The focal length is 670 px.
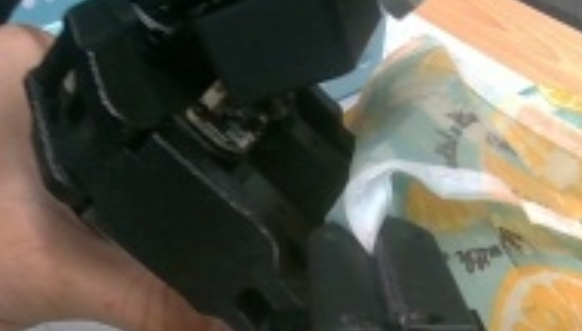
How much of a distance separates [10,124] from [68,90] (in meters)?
0.03

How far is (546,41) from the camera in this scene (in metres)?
0.47

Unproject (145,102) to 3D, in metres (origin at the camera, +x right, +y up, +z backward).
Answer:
(-0.029, 0.012, -0.135)

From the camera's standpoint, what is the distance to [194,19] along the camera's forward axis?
0.454 ft

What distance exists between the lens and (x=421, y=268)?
3.64 inches

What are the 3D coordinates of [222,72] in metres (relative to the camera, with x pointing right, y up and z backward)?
(-0.014, 0.019, -0.144)

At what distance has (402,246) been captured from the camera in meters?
0.10

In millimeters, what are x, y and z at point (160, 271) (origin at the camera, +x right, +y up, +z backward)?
(-28, -23, -141)

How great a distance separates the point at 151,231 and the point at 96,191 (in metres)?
0.01

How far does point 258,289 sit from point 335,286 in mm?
55

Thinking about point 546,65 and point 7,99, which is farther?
point 546,65

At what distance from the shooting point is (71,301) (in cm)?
16.3

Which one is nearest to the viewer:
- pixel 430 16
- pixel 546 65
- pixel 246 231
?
pixel 246 231

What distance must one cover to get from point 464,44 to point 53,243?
342 mm

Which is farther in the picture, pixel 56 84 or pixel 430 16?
pixel 430 16

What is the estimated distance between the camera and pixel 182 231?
13.8 centimetres

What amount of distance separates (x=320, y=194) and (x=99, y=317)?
0.07 m

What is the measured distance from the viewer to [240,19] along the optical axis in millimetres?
138

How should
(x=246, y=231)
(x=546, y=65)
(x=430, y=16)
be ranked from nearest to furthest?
(x=246, y=231) < (x=546, y=65) < (x=430, y=16)

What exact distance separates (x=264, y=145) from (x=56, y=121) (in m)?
0.06

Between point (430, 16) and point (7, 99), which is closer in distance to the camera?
point (7, 99)

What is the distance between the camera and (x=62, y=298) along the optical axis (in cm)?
16.3

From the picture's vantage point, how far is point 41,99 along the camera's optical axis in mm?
141
